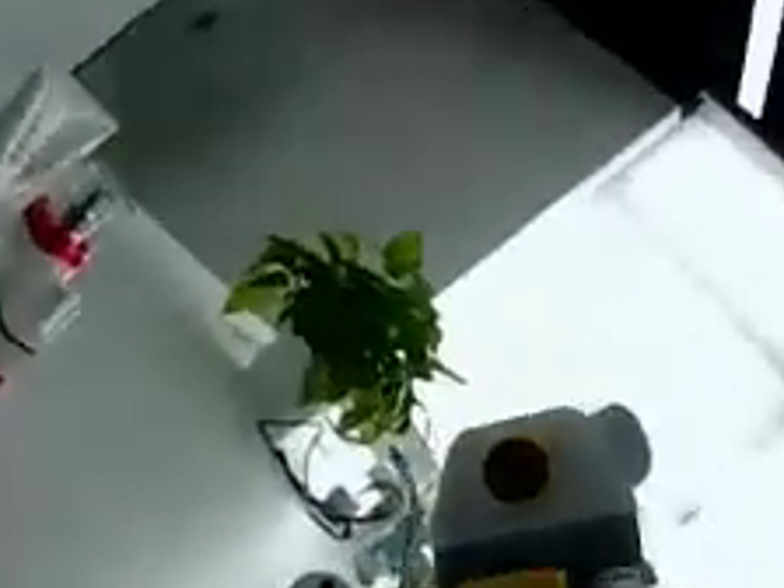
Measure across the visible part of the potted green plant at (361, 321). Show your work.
Physical span ~ 30.6 cm
Edge pixels: (296, 241), (416, 388)
Span in pixels = sqrt((416 - 296)**2 + (388 - 241)**2) = 190 px
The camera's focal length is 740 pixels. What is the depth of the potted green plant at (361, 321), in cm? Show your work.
Distance = focal length * physical span / span in pixels = 740 * 30.6 / 190 = 119.2 cm
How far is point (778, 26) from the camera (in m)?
1.934
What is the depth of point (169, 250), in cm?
140.1
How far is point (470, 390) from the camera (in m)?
2.547
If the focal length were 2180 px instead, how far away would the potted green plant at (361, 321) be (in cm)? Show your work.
Distance = focal length * physical span / span in pixels = 2180 * 30.6 / 190 = 351.1 cm
